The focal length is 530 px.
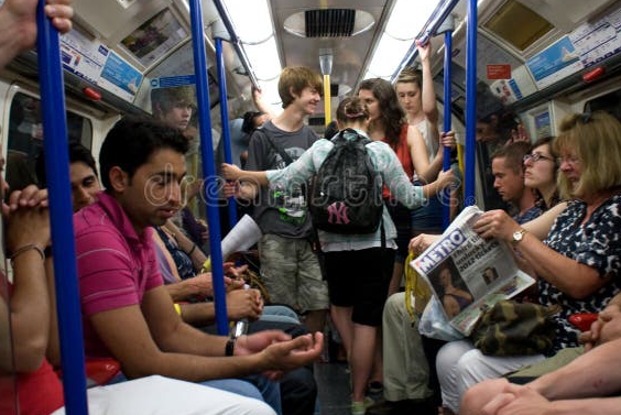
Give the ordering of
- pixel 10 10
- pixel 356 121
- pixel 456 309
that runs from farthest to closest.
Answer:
pixel 356 121 > pixel 456 309 > pixel 10 10

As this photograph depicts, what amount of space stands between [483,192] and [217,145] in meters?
3.20

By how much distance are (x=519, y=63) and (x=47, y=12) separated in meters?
4.26

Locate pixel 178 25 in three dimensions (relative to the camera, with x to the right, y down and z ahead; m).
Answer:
(-1.07, -1.48, 4.19)

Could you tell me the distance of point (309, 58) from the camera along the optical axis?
248 inches

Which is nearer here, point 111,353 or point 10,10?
point 10,10

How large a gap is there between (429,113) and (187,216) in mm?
2006

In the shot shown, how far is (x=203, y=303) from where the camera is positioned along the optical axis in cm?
261

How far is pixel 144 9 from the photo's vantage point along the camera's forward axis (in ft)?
12.0

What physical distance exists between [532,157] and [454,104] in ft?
11.3

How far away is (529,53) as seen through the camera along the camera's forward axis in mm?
4310

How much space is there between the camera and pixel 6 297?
1036mm

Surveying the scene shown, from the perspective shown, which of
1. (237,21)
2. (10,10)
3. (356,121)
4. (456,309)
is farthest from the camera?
(237,21)

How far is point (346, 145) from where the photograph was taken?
2987 millimetres

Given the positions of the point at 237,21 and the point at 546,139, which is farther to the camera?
the point at 237,21

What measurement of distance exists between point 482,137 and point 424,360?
3.44 m

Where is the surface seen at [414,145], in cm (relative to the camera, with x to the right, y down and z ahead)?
(73, -44, 368)

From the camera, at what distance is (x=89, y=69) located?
3.38 metres

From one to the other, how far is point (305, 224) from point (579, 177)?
1.66 m

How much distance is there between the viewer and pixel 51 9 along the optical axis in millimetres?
1087

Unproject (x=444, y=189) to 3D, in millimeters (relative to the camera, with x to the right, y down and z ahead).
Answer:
(837, -114, 3284)

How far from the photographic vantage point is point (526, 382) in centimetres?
161
